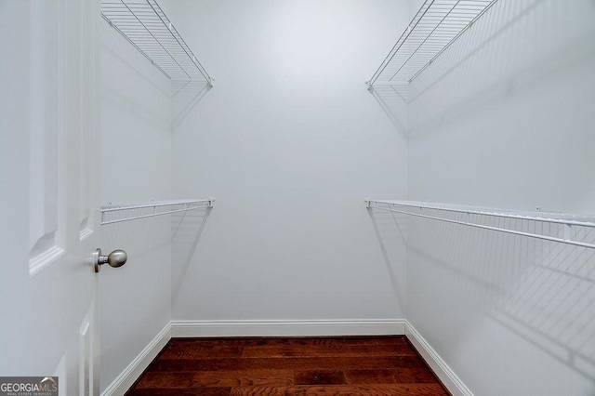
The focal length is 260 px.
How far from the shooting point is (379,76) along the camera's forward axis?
183 centimetres

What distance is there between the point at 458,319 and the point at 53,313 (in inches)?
60.1

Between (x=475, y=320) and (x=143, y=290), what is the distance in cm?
171

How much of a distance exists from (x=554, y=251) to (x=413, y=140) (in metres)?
1.11

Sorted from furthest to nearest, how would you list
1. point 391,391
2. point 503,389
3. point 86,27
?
point 391,391 > point 503,389 > point 86,27

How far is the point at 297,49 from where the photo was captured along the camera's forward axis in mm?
1836

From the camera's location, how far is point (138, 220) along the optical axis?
1.46 metres

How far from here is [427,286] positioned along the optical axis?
160 centimetres

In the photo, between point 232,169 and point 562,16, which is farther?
point 232,169

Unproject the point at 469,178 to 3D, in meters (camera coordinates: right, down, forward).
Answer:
(0.81, -0.09, 1.24)

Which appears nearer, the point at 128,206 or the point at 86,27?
the point at 86,27

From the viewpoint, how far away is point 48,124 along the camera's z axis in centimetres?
41

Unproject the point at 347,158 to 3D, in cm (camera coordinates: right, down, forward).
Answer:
(35, -28, 186)

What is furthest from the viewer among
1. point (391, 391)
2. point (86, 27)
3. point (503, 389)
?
point (391, 391)

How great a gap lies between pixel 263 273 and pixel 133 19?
166 cm

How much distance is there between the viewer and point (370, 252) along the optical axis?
6.11 feet

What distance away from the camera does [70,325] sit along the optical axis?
0.48 meters

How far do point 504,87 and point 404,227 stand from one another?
41.3 inches

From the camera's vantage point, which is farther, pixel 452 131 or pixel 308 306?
pixel 308 306

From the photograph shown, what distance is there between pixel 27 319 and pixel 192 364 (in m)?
1.50

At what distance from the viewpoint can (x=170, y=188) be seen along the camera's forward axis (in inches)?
71.4

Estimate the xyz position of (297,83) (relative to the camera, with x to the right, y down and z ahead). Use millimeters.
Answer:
(-3, -801, 1835)

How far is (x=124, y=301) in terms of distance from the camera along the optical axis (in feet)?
4.36
